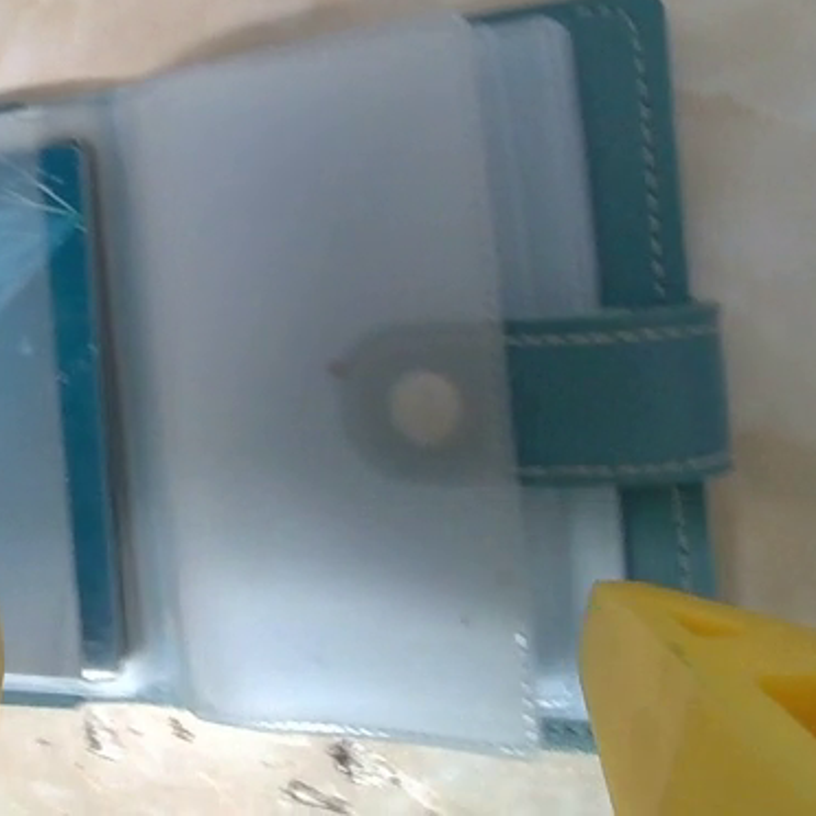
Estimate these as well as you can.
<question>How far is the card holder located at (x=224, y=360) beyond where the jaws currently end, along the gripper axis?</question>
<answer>39 millimetres.</answer>
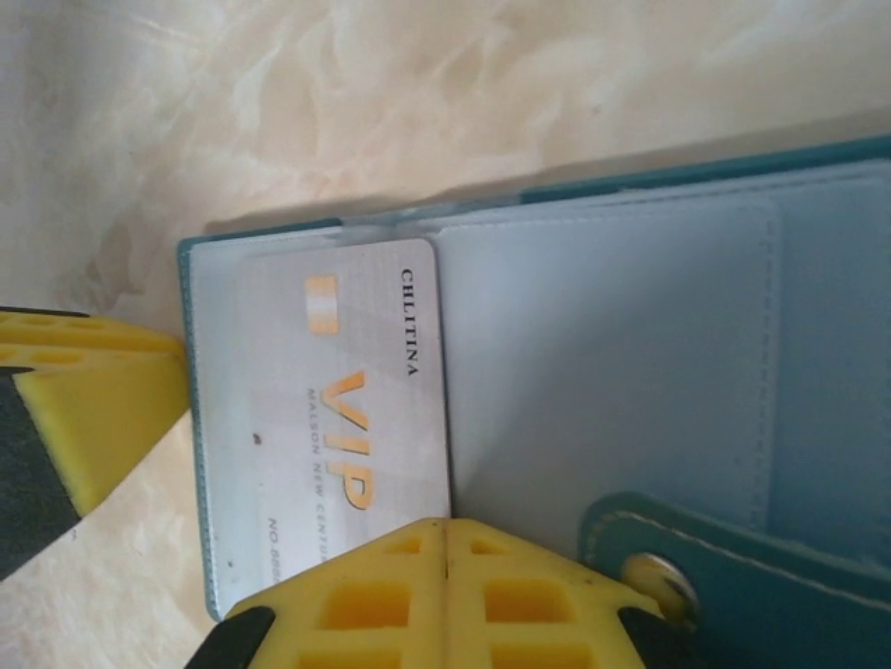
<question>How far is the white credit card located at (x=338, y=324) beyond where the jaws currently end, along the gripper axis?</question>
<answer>31 millimetres.</answer>
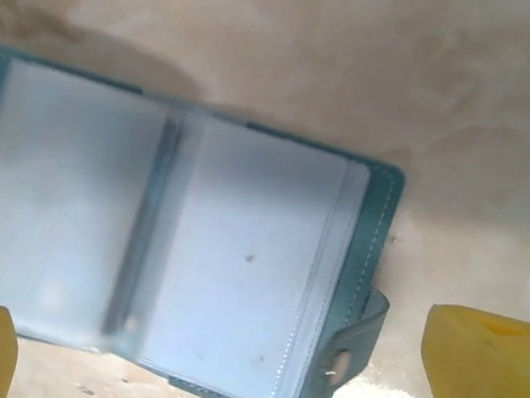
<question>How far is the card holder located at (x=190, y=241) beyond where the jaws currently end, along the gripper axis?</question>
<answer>79 millimetres.</answer>
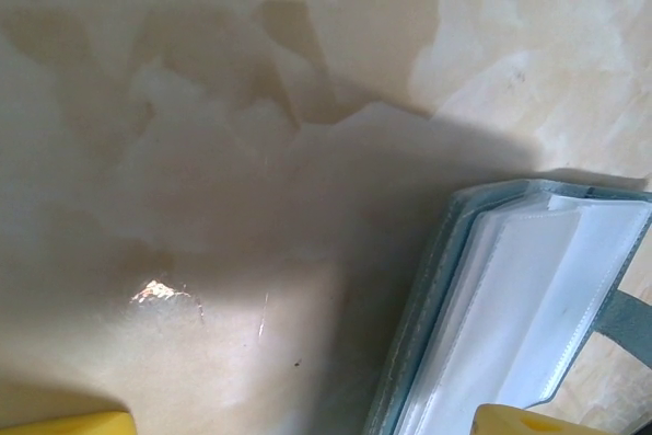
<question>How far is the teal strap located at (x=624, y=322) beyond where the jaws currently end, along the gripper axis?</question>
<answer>82 millimetres.</answer>
